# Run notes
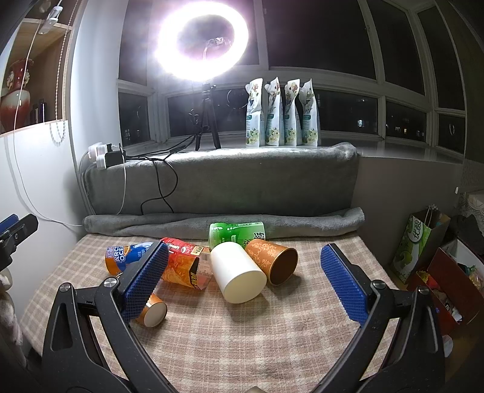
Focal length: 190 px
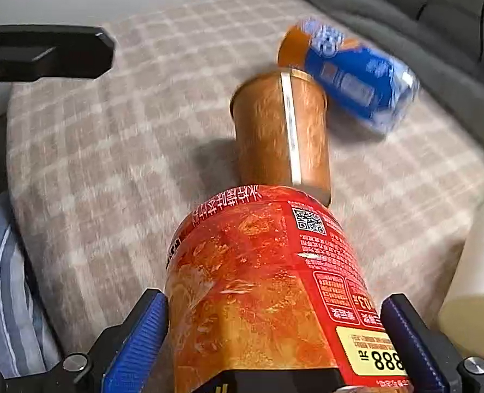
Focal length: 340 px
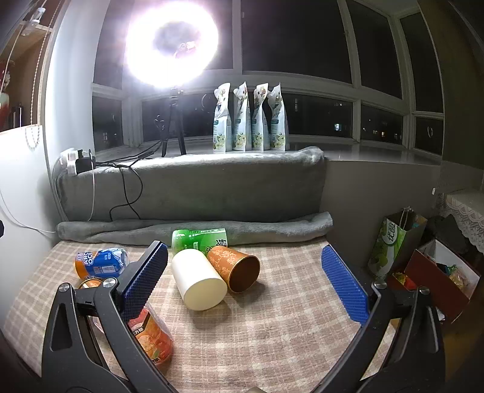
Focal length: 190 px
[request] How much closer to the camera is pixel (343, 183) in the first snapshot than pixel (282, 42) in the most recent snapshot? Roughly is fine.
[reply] 53 cm
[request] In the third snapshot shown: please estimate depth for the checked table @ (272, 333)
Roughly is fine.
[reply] 22 cm
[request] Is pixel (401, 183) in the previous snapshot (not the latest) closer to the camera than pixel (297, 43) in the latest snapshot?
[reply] yes
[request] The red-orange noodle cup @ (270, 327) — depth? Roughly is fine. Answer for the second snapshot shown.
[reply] 7 cm
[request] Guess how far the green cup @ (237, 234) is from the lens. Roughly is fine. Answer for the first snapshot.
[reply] 38 cm
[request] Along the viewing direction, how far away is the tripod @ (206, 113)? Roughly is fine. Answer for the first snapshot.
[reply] 49 cm
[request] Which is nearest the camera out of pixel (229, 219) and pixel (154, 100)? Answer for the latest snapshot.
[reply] pixel (229, 219)
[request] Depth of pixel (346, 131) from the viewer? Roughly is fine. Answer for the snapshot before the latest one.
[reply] 29 cm
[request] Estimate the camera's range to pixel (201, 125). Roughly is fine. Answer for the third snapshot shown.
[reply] 116 cm
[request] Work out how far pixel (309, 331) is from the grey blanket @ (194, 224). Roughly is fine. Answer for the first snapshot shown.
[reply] 35 cm
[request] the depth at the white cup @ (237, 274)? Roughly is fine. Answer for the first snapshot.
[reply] 25 cm
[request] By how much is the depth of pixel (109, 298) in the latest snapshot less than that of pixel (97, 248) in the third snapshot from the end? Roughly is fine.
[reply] 34 cm
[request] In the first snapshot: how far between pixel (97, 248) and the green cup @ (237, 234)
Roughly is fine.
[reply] 42 cm
